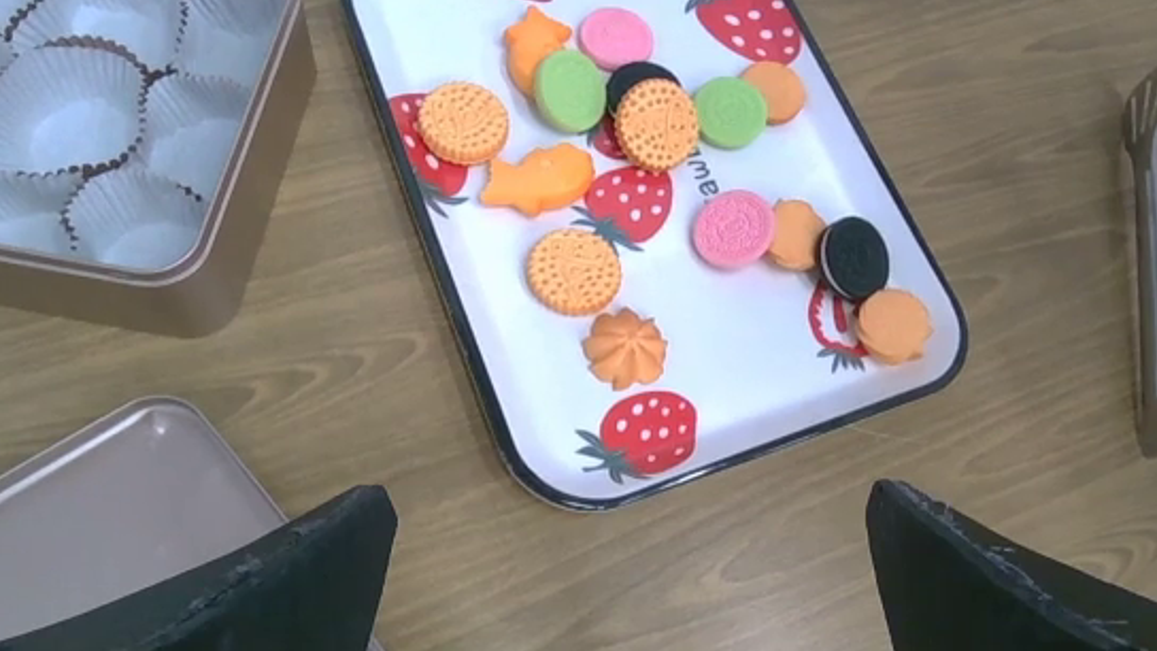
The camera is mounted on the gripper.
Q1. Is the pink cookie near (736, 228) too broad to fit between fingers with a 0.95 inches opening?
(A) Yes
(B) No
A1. (A)

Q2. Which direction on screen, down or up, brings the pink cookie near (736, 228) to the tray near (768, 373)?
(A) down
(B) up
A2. (A)

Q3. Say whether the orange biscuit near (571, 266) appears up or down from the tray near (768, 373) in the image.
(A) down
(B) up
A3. (B)

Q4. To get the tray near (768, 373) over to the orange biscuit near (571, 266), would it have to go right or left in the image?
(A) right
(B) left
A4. (B)

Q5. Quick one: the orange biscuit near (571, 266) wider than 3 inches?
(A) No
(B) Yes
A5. (A)

